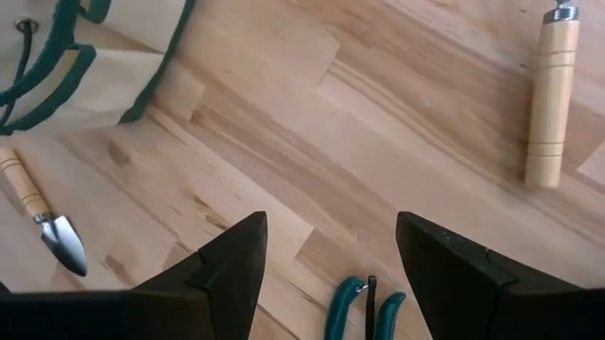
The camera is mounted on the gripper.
Q: Is the shiny metal trowel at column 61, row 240 lost if only the right half of the frame is kept?
1) no
2) yes
A: 2)
Q: If this photo were printed on thin paper and viewed through the back against a light, would the handle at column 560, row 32 appear to the right or left of the shiny metal trowel?
1) right
2) left
A: 2)
Q: If I tell someone to run a cable straight from the camera to one object, which needs more cable, the handle or the shiny metal trowel?
1) the handle
2) the shiny metal trowel
A: 2)
Q: If pixel rows were numbered from the bottom of the photo upward, which of the handle or the shiny metal trowel would sit on a lower-numbered row?
1) the shiny metal trowel
2) the handle
A: 1)
Q: If you scatter-plot the objects' pixel coordinates on matplotlib's default y-up axes without inverting them, which of the shiny metal trowel or the handle is plotted higher?
1) the handle
2) the shiny metal trowel
A: 2)
